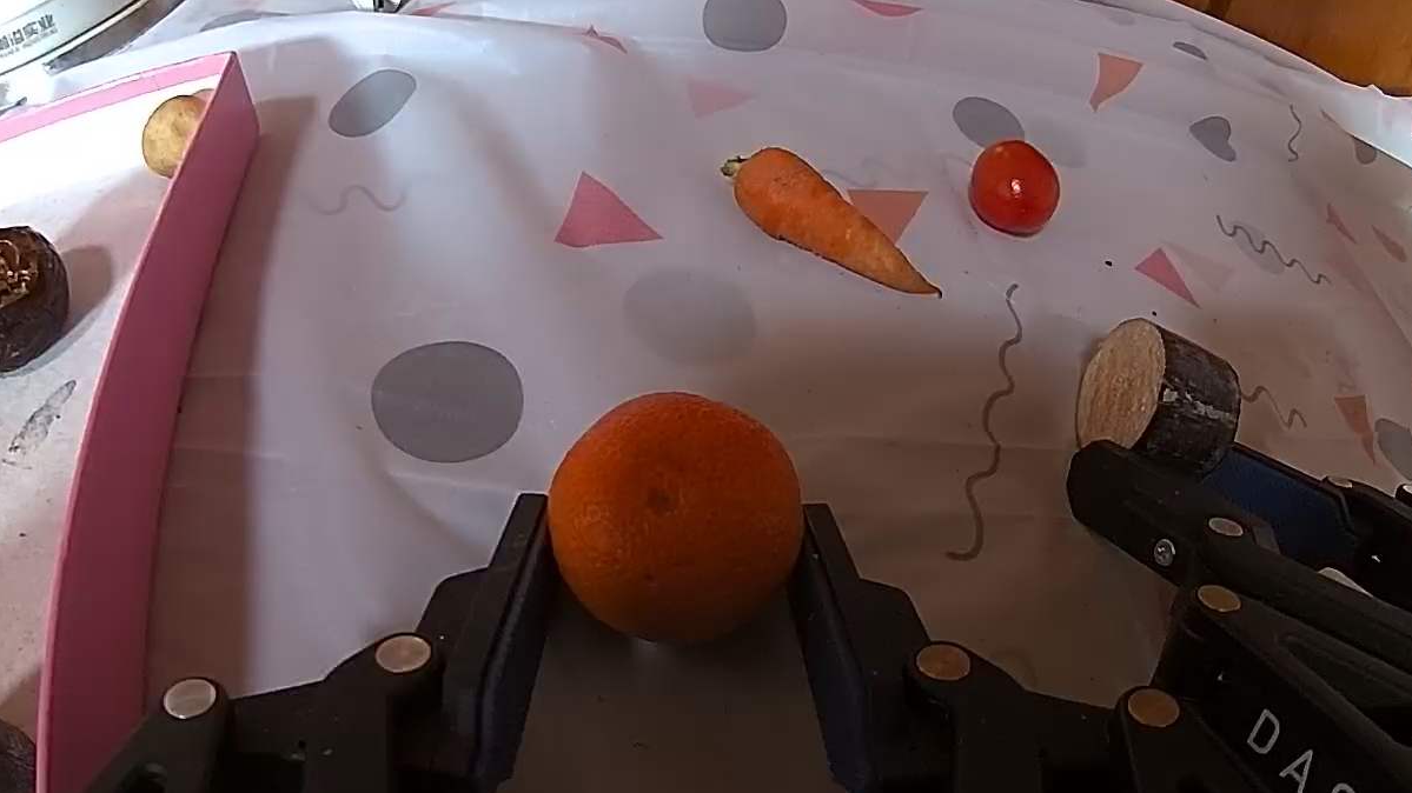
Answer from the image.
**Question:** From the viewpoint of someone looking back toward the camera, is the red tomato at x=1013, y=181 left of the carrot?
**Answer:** yes

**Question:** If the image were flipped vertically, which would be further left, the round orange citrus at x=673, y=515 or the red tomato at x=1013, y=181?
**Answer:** the round orange citrus

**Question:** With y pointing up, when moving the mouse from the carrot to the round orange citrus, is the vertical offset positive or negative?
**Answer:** negative

